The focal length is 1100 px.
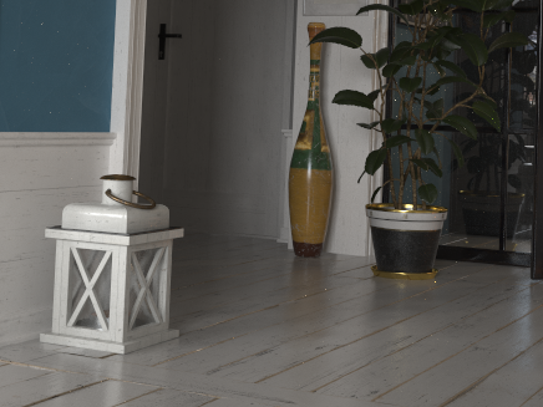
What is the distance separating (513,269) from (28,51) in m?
2.77

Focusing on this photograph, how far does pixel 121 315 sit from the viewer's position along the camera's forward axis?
3140mm

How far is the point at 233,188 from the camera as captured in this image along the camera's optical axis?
20.3 feet

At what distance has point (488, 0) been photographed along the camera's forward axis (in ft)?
15.6

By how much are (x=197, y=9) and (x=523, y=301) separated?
113 inches

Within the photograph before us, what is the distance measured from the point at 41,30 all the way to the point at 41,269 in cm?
70

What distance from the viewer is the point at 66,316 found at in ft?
10.6

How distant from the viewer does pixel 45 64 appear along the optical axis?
3.25 meters

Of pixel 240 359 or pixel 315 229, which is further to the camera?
pixel 315 229

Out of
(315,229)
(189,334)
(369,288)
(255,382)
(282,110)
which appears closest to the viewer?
(255,382)

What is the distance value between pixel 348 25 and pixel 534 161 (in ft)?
4.07

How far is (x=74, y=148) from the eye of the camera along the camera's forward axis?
340cm

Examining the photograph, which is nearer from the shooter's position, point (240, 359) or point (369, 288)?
point (240, 359)

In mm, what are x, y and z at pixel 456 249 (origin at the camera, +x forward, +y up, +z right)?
(5356, -220, 893)

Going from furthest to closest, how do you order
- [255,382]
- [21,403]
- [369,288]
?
[369,288] → [255,382] → [21,403]

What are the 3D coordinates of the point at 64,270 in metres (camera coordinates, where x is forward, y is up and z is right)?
(3.22, -0.19, -0.59)

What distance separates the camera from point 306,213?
5.24 meters

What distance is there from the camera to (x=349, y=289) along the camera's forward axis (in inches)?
173

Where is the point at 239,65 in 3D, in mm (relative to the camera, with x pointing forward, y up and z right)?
(6125, 770, -178)

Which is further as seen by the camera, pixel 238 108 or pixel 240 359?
pixel 238 108

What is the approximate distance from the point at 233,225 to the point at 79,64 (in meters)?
2.87

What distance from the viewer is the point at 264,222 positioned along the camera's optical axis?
240 inches

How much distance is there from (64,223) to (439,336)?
1.21m
